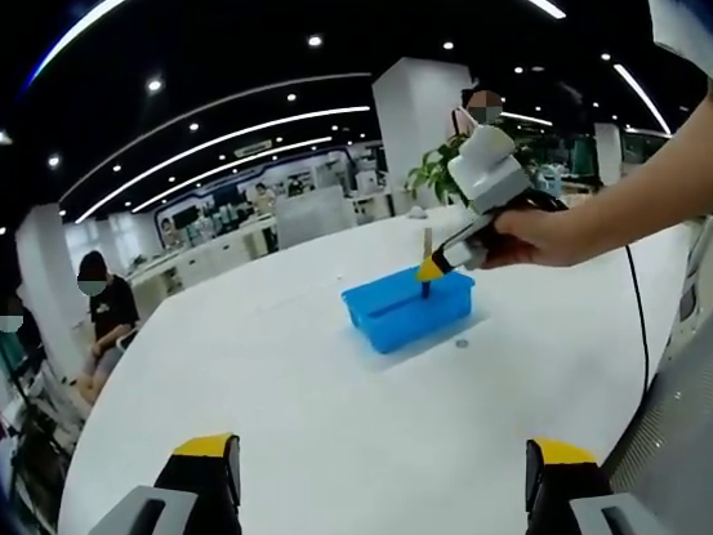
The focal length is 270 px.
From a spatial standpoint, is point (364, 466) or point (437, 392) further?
point (437, 392)

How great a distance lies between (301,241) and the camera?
1632 mm

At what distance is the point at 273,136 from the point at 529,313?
17.575ft

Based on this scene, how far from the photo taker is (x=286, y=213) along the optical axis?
1663mm

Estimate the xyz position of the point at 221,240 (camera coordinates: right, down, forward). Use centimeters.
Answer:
(-134.2, -30.3, 246.5)

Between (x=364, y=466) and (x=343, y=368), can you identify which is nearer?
(x=364, y=466)

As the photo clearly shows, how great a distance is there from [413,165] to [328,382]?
10.716ft

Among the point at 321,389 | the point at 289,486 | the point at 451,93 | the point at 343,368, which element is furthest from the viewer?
the point at 451,93

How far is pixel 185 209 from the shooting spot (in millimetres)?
4437

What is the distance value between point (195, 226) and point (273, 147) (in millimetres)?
2067

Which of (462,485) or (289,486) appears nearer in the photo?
(462,485)

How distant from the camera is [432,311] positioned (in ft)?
1.16

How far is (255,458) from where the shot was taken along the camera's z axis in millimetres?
221

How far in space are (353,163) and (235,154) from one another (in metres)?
2.30

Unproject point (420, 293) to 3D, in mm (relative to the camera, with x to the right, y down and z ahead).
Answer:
(113, 44, 466)

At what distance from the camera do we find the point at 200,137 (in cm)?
361.3

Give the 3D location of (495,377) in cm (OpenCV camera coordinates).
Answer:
(15.4, 11.9, 25.5)

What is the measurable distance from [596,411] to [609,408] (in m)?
0.02

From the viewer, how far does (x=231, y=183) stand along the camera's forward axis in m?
4.66

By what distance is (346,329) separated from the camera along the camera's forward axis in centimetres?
42.9

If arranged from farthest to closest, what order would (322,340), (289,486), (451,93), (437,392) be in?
(451,93) → (322,340) → (437,392) → (289,486)

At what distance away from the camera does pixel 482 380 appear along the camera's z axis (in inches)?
10.07

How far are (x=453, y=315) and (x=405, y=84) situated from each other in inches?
130.10
